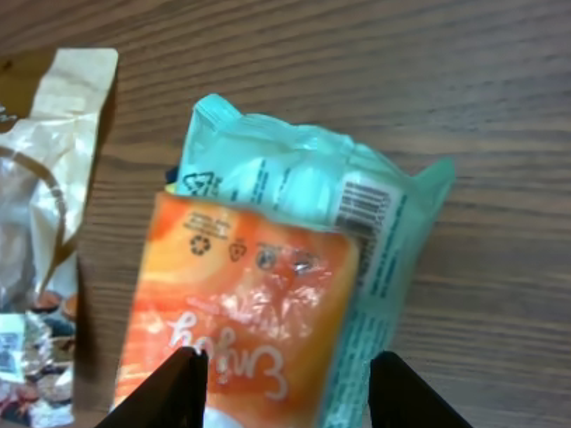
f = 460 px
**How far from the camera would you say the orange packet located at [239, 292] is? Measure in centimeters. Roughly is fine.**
Roughly 11 centimetres.

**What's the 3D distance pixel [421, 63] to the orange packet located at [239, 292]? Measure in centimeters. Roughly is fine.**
I get 16 centimetres.

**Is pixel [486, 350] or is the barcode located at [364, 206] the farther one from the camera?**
Pixel [486, 350] is the farther one.

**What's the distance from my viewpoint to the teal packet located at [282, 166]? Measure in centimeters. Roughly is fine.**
About 13 centimetres from the camera.

